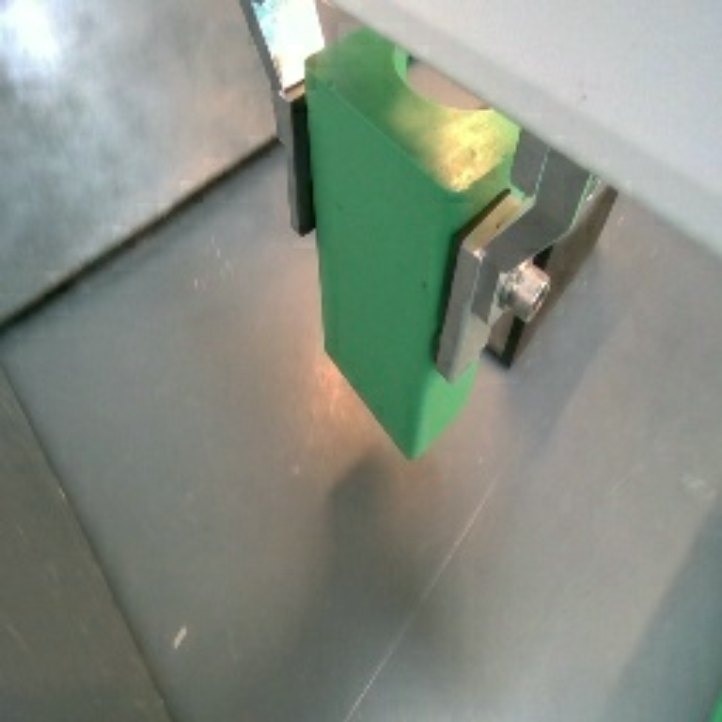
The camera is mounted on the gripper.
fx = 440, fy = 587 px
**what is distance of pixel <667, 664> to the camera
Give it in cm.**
18.4cm

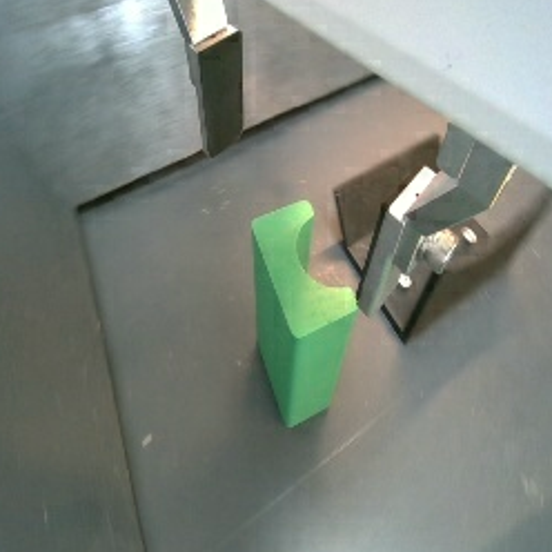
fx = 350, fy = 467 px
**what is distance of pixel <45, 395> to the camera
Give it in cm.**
20.4cm

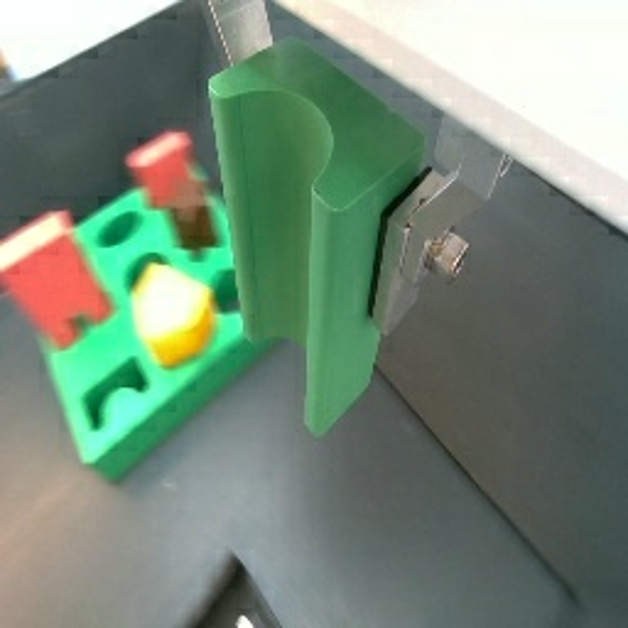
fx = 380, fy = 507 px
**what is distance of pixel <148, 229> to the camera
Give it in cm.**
47.1cm

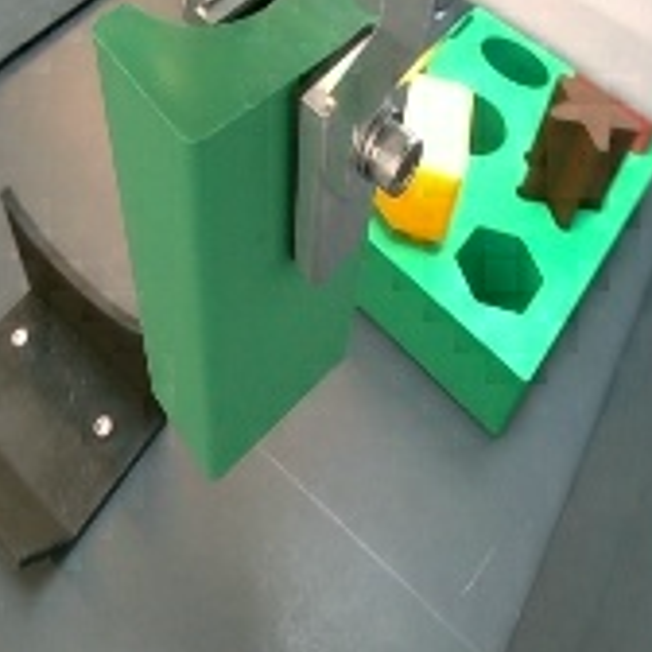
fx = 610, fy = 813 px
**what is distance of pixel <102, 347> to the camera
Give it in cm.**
34.9cm

